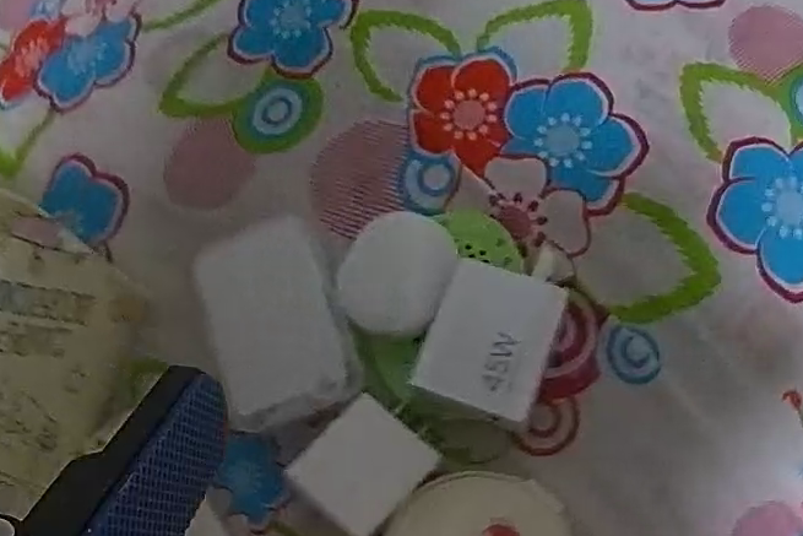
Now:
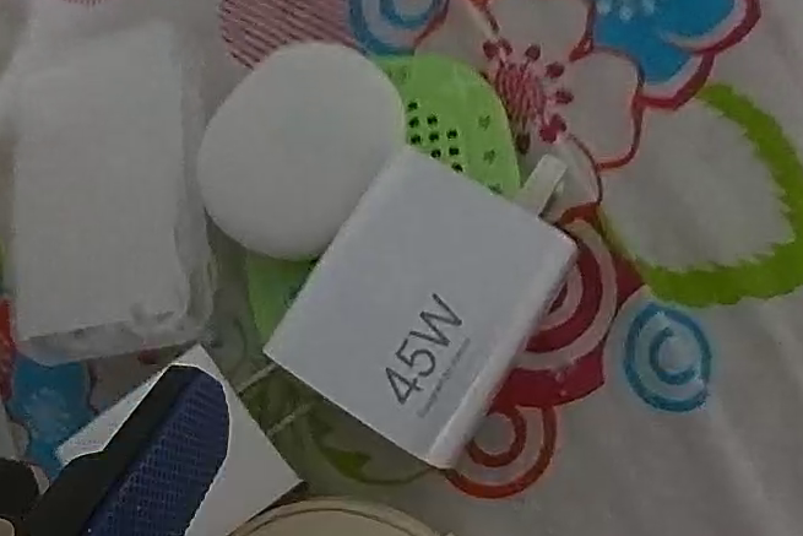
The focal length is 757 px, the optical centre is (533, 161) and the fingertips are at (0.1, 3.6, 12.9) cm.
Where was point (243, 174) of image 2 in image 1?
[369, 293]
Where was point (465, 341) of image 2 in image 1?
[522, 352]
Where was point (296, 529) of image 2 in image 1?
[439, 494]
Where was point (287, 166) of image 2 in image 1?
[395, 284]
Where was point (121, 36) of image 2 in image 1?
[262, 225]
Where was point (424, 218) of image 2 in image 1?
[486, 296]
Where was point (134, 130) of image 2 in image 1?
[288, 280]
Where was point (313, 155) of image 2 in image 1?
[409, 275]
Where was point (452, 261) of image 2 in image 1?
[506, 314]
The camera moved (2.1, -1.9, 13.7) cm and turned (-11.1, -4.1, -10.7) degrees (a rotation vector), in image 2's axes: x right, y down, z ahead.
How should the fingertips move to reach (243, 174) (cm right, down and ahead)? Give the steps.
Match in image 1: (369, 293)
Lens distortion: small
Without the rotation = (369, 293) rotated by (11.1, 4.1, 10.7) degrees = (419, 118)
Shift in x = 419 − 243 = 176 px
Pixels from centre = 419 − 533 = -114 px
Depth = (focal length × move right − pixels from centre × move ahead) / shift = (757 × 2.1 − (-114) × 13.7) / 176 = (1589.7 − (-1561.8)) / 176 = 3151.5 / 176 = 17.9 cm
Right of the camera ≈ -7.2 cm
Down from the camera ≈ 0.3 cm
From the fingertips = (right, down, depth) − fingertips = (-7.2, 0.3, 17.9) − (0.1, 3.6, 12.9) = (-7.3, -3.3, 5.0) cm
Between the fingers? no
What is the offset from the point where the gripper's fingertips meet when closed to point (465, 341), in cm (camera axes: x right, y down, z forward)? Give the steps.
Match in image 1: (522, 352)
Lens distortion: small
Without the rotation = (522, 352) rotated by (11.1, 4.1, 10.7) degrees = (555, 202)
Shift in y = 202 − 341 = -139 px
Pixels from centre = 202 − 161 = 41 px
Depth = (focal length × move down − pixels from centre × move ahead) / shift = (757 × (-1.9) − 41 × 13.7) / (-139) = (-1438.3 − 561.7) / (-139) = -2000 / (-139) = 14.4 cm
Right of the camera = (x − centre x) × depth / focal length = (465 − 533) × 14.4 / 757 = -1.3 cm
Down from the camera = (y − centre y) × depth / focal length = (341 − 161) × 14.4 / 757 = 3.4 cm
From the fingertips = (right, down, depth) − fingertips = (-1.3, 3.4, 14.4) − (0.1, 3.6, 12.9) = (-1.4, -0.2, 1.5) cm
Between the fingers? maybe
